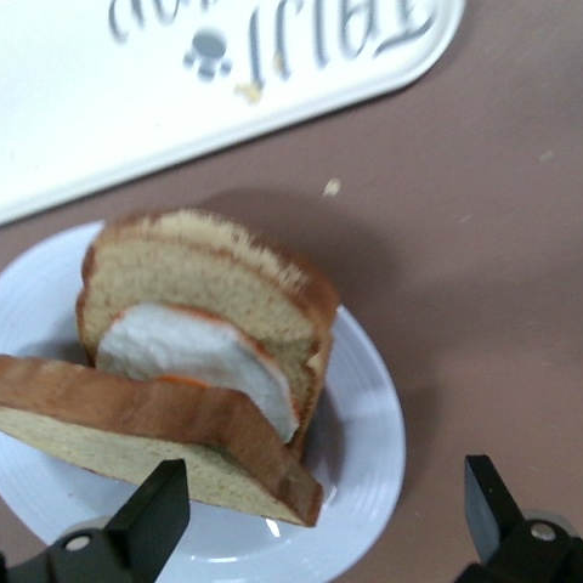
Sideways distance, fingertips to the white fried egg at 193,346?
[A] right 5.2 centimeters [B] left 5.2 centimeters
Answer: [B]
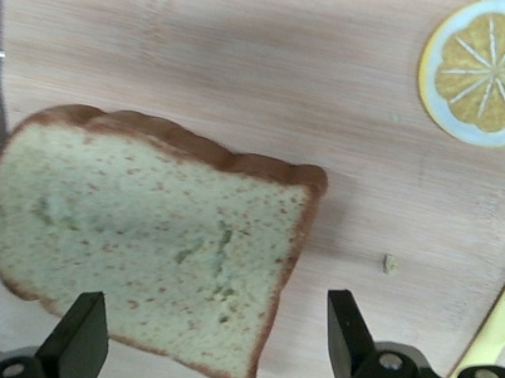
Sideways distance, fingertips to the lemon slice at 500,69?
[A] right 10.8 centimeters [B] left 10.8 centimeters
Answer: [A]
